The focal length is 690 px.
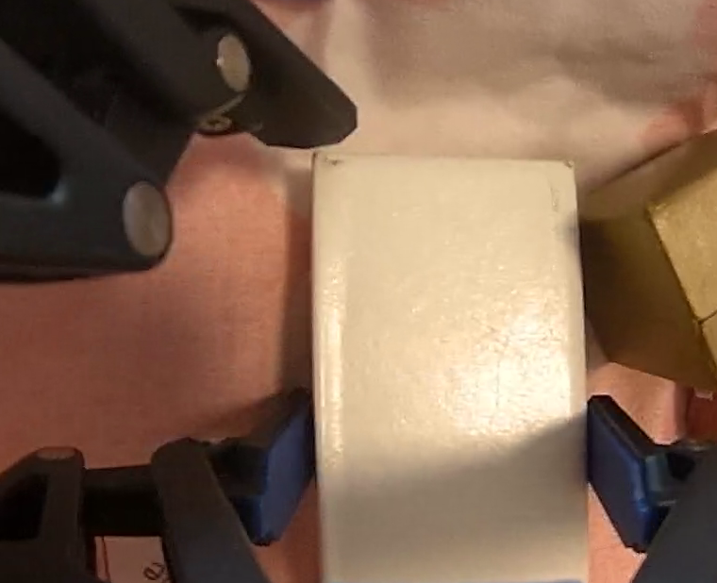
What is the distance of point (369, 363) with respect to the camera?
0.12m

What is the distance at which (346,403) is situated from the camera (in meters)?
0.12

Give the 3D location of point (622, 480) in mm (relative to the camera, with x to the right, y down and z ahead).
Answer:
(40, 30, 102)

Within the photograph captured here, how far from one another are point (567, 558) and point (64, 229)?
0.10m

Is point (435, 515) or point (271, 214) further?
point (271, 214)

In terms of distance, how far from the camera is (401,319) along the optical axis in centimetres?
12.5

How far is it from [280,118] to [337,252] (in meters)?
0.03

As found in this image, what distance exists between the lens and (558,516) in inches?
4.84

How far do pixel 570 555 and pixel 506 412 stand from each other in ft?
0.10

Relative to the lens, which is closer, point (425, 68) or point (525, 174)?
point (525, 174)

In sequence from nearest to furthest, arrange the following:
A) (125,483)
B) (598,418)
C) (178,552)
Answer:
(178,552), (125,483), (598,418)

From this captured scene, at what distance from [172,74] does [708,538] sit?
0.08m

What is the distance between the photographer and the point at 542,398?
124mm

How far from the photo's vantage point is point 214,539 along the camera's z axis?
0.07 meters

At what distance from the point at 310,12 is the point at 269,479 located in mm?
107

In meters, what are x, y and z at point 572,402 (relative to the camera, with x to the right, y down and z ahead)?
(0.039, 0.021, 0.124)

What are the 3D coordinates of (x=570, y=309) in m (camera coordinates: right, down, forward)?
(0.039, 0.004, 0.126)

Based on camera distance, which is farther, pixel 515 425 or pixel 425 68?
pixel 425 68

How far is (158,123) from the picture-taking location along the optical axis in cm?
8.5

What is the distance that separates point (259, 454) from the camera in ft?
0.34

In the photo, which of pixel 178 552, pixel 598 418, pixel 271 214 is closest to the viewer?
pixel 178 552

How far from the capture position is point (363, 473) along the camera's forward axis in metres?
0.12
